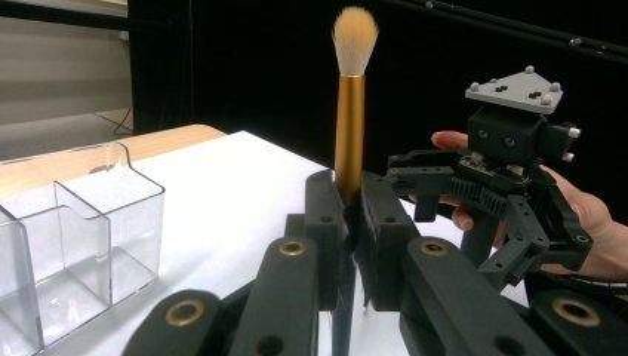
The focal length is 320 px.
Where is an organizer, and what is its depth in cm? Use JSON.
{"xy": [95, 244], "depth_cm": 19.5}
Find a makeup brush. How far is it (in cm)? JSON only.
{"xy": [354, 36], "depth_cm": 8.6}
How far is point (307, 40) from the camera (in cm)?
113.9
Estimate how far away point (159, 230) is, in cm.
24.0
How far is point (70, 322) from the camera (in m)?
0.205
